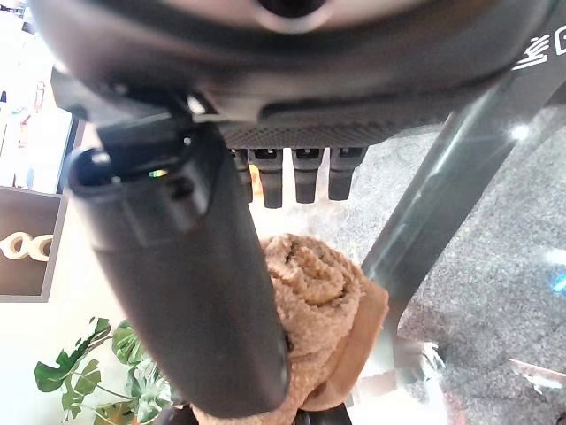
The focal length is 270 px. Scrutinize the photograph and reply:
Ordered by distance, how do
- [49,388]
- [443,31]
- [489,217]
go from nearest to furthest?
[443,31], [489,217], [49,388]

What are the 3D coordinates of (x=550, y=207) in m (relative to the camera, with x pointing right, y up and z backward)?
(0.474, 0.020, -0.466)

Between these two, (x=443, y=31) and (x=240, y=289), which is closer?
(x=443, y=31)

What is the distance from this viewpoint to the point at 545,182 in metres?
0.477

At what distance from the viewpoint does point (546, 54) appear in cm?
21.2

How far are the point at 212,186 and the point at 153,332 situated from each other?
0.150 feet

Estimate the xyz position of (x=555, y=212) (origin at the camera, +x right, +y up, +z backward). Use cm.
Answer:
(47.7, 1.2, -45.9)

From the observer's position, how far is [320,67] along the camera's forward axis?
4.7cm

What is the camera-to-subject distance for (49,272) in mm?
1240

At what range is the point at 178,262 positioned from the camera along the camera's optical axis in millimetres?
62

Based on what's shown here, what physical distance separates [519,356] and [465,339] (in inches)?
3.50

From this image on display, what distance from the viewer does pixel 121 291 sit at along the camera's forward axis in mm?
67

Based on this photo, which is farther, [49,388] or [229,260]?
[49,388]

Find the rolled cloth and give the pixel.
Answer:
(315,301)

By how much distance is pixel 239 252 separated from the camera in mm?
71

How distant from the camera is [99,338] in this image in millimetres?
1129

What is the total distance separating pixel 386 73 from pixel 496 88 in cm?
27.6

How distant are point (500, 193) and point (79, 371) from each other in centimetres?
148.2
